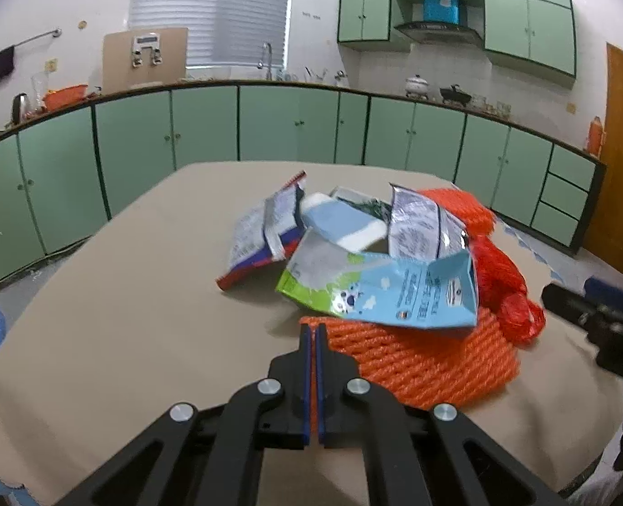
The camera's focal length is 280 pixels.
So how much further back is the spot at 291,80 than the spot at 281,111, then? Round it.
49 cm, approximately.
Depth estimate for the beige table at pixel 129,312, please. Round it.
I'd estimate 17 cm.
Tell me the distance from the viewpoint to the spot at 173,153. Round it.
The depth is 136 cm.
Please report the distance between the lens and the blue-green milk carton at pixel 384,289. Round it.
I'd say 16 cm.
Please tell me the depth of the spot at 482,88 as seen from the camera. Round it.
I'd estimate 191 cm.
